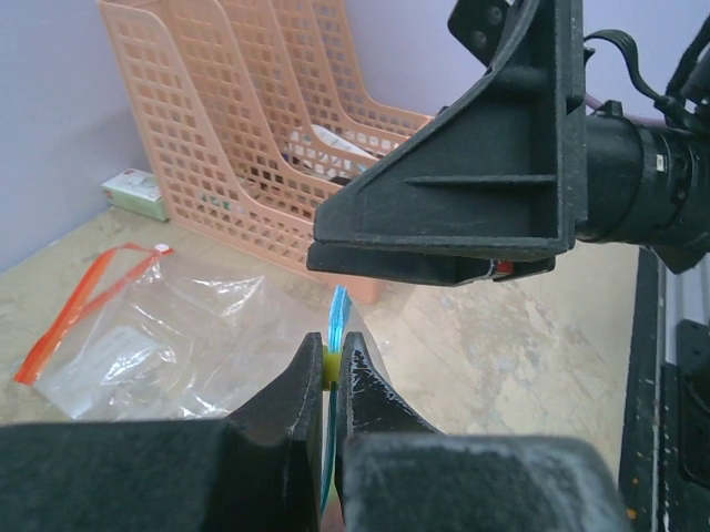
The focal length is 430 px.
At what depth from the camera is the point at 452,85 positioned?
646mm

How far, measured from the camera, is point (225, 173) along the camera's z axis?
487 mm

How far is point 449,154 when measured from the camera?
14.7cm

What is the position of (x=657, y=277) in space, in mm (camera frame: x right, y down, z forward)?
(392, 10, 564)

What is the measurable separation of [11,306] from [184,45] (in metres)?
0.363

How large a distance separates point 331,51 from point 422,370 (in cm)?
52.1

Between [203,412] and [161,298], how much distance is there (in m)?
0.140

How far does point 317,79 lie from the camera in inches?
26.70

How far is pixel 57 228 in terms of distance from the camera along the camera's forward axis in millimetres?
575

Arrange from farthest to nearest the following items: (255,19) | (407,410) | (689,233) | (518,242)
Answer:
1. (255,19)
2. (689,233)
3. (518,242)
4. (407,410)

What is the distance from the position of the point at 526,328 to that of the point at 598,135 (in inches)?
13.97

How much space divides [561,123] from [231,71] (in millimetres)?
461

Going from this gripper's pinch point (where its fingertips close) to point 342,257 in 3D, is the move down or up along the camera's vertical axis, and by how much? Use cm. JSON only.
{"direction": "up", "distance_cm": 3.1}

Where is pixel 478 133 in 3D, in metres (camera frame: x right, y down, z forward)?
(0.041, -0.047, 0.149)

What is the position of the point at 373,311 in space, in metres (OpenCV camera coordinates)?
(0.015, 0.049, 0.502)

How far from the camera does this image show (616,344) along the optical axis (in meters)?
0.483

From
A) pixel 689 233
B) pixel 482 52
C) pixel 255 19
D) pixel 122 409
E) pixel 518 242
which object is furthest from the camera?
pixel 255 19

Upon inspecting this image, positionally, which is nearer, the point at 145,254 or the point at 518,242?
the point at 518,242

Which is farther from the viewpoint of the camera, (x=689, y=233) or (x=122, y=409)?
(x=122, y=409)

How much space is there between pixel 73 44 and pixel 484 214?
604 millimetres

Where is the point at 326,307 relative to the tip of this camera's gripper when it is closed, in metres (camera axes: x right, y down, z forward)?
(-0.031, 0.019, 0.357)

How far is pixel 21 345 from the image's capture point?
0.450m

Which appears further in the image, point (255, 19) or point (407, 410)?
point (255, 19)

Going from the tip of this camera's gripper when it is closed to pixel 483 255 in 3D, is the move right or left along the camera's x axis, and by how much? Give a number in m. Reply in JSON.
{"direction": "right", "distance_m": 0.050}

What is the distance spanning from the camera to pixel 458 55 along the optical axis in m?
0.615

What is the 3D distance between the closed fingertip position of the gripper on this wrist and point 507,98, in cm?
10.4

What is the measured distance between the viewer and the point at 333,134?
0.672m
